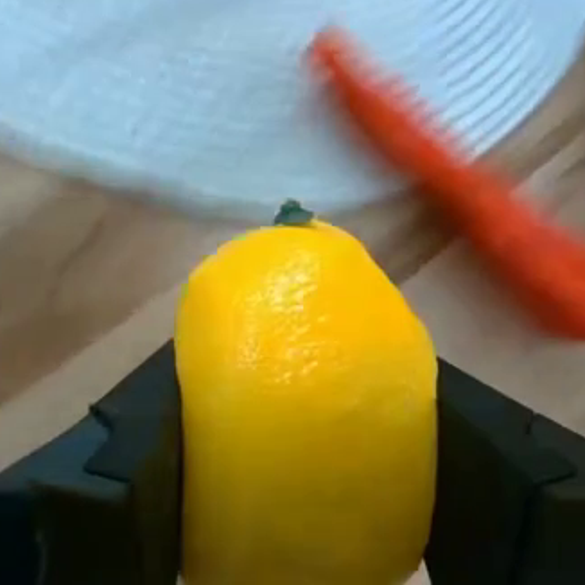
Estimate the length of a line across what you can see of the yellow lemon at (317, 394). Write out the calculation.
Real span ≈ 3.7 cm
Edge pixels: (180, 394), (436, 394)
Span in pixels = 436 - 180 = 256 px
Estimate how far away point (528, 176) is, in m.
0.223
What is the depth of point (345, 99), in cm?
18.4
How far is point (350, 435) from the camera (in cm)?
7.6
